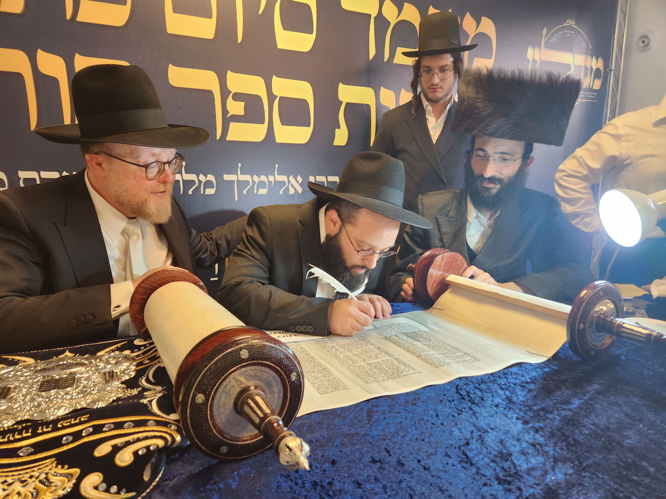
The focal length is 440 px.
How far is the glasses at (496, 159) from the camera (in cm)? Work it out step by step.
Edges: (469, 153), (521, 159)
True size ≈ 15.6 cm
Apparent size = √((521 - 469)² + (159 - 153)²) = 52 px
Depth = focal length · true size / apparent size = 440 · 15.6 / 52 = 132.0 cm
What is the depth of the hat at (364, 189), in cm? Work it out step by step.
Edges: (307, 185), (431, 224)
True size ≈ 35.7 cm
Apparent size = √((431 - 307)² + (224 - 185)²) = 130 px
Depth = focal length · true size / apparent size = 440 · 35.7 / 130 = 120.8 cm
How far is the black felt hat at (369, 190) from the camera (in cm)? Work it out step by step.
Edges: (307, 186), (431, 224)
True size ≈ 35.5 cm
Apparent size = √((431 - 307)² + (224 - 186)²) = 130 px
Depth = focal length · true size / apparent size = 440 · 35.5 / 130 = 120.2 cm
